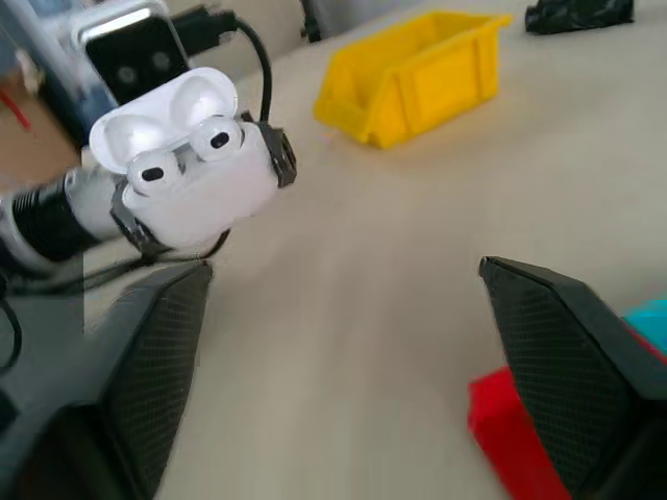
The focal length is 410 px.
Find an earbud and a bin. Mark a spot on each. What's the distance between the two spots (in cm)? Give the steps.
Earbud: at (216, 140), depth ≈ 14.1 cm
Bin: at (418, 73), depth ≈ 38.0 cm
Difference across the image ≈ 17.6 cm
Depth difference = 38.0 − 14.1 = 23.9 cm
Distance = √(difference across the image² + depth difference²) = √(17.6² + 23.9²) = 29.7 cm
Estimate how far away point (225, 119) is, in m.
0.145
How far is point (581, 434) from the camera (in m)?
0.065
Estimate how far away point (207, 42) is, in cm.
21.6
